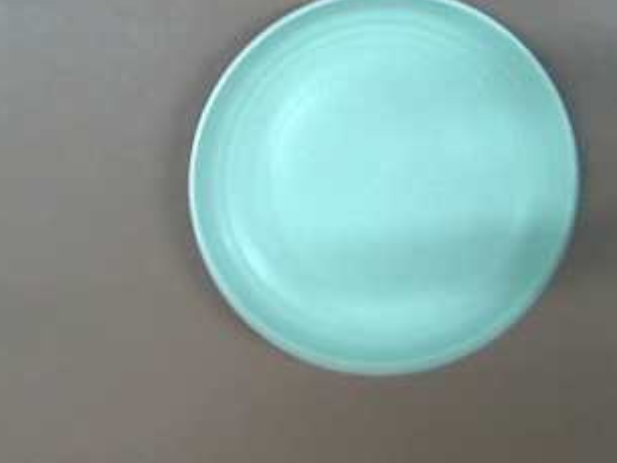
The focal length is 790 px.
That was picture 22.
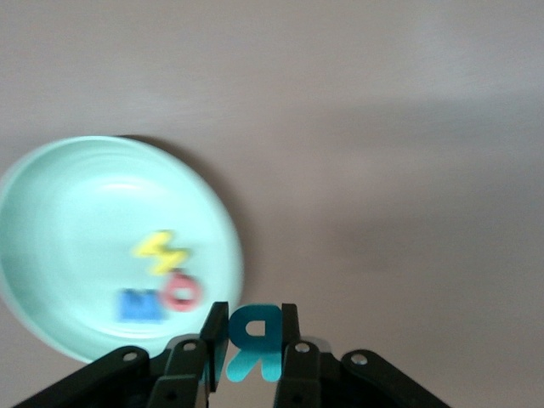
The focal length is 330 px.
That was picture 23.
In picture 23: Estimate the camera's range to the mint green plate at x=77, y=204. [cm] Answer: 27.1
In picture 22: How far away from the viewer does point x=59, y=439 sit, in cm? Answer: 45.3
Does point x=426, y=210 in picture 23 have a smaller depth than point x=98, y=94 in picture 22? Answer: yes
